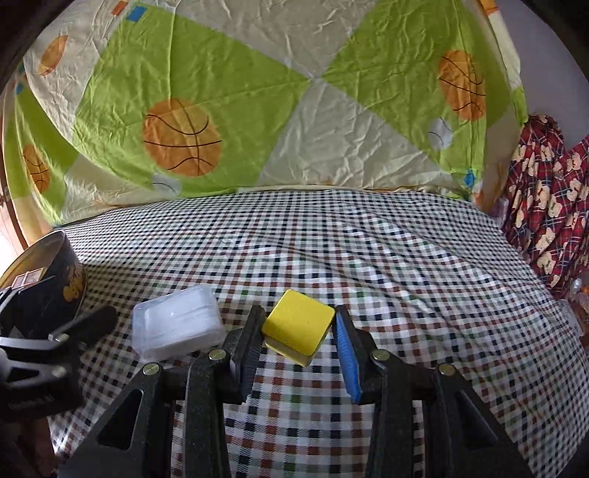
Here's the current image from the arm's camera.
- Estimate the real-world distance between point <402, 228> and the basketball-print sheet at <295, 110>. I need it in m.
- roughly 0.249 m
- Which is more close to camera, the checked cloth at <368, 257> or the basketball-print sheet at <295, 110>?
- the checked cloth
- In this picture, how far from the camera is point <300, 218> in m?
- roughly 0.327 m
- Judge whether point <263, 116> lies more than 0.2 m away from the camera. Reply YES or NO.
- YES
- Which one is less deep in the scene, the yellow block at <297, 330> or point <162, 266>?
- the yellow block at <297, 330>
- Depth check: which is nearer the camera, point <323, 136> or point <402, 228>?
- point <402, 228>
- How far from the camera would you say point <168, 336> is in m?
- roughly 0.144 m
- What distance separates point <239, 386> from the camera in m?
- roughly 0.064 m
